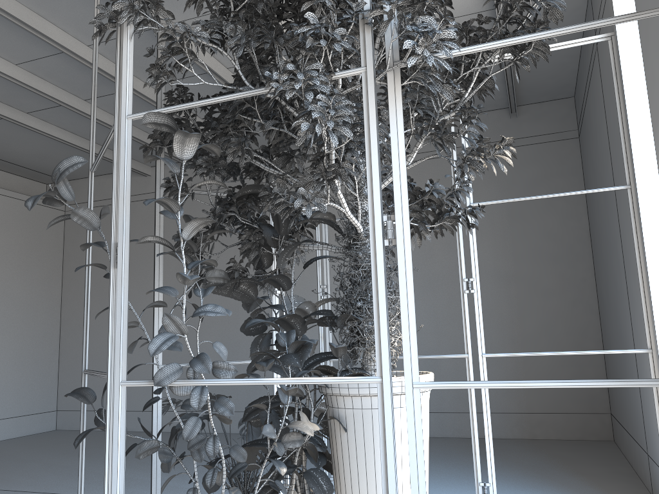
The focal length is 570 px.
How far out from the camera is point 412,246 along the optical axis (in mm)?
3608

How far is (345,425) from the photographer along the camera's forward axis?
2.68 meters

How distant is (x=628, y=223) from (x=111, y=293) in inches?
147

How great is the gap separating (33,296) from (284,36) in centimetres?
831

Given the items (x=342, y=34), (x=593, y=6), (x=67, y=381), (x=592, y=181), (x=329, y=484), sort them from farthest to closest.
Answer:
(x=67, y=381) > (x=592, y=181) > (x=593, y=6) > (x=329, y=484) > (x=342, y=34)

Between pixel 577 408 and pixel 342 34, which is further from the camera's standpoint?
pixel 577 408

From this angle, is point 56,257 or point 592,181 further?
point 56,257

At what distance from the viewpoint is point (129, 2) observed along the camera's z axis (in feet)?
8.05

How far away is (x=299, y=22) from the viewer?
2939 millimetres

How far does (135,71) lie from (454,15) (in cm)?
348

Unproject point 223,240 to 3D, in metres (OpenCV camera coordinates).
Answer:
(-1.67, -0.11, 8.99)

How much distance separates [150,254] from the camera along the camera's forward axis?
9424 millimetres

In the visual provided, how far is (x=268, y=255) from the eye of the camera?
342 cm

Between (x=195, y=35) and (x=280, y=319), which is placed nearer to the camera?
(x=195, y=35)

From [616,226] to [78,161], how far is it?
4310 millimetres

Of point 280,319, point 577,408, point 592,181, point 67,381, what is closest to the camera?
point 280,319

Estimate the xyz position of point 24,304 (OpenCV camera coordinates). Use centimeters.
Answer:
(-492, 93, 922)

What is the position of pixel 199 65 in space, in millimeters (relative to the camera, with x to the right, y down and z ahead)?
(-1354, -1892, 5960)

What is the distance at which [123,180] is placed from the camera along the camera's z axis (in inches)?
94.6

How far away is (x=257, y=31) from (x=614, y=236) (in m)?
3.91

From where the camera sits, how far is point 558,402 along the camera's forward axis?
7012 mm

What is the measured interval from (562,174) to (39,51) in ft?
20.6

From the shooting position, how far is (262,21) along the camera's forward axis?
8.46 feet
